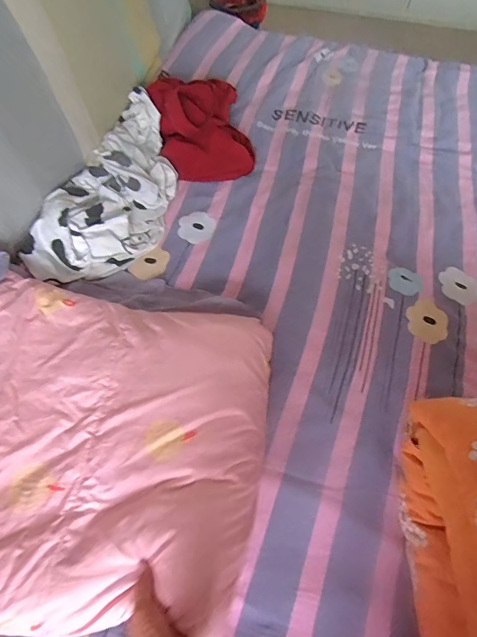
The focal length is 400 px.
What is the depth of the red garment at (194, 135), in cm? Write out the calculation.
Edge pixels: (161, 152), (254, 152)
Physical size ~ 22.6 cm
Apparent size = 254 - 161 = 93 px
Distance from the camera = focal length * physical size / apparent size = 400 * 22.6 / 93 = 97.2 cm
